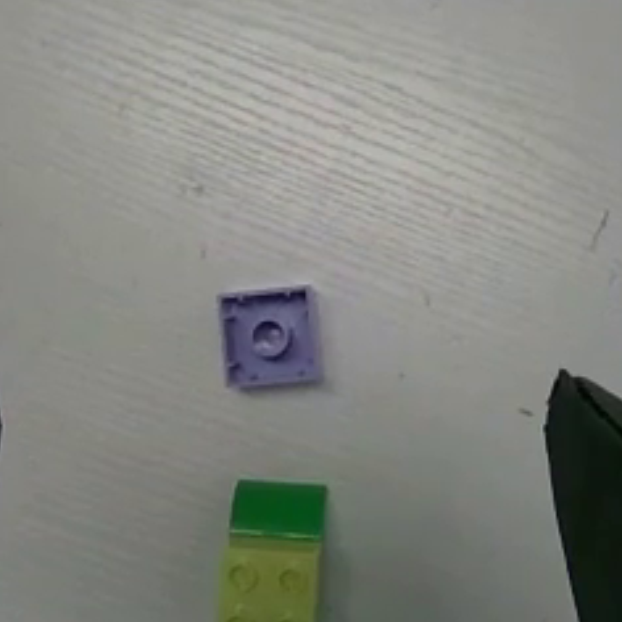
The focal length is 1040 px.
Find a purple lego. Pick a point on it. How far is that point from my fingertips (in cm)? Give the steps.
Where the fingertips would meet: at (270, 397), depth ~ 14.9 cm
Purple lego: at (270, 343), depth ~ 35.6 cm
Forward = object depth - fingertip depth = 35.6 - 14.9 = 20.7 cm
Right of the fingertips ~ -0.9 cm
Down from the fingertips ~ 0.5 cm
Straight-line distance = sqrt(forward**2 + right**2 + down**2) = sqrt(20.7**2 + (-0.9)**2 + 0.5**2) = 20.7 cm
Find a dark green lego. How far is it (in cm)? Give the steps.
Position in the image: (270, 509)
Opposite edges: (233, 507), (323, 513)
Apparent size = sqrt((323 - 233)**2 + (513 - 507)**2) = 90 px
Real size ~ 3.1 cm
Depth = focal length * real size / apparent size = 1040 * 3.1 / 90 = 35.8 cm
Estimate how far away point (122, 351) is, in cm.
37.4
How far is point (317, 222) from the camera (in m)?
0.37
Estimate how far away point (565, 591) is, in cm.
36.0
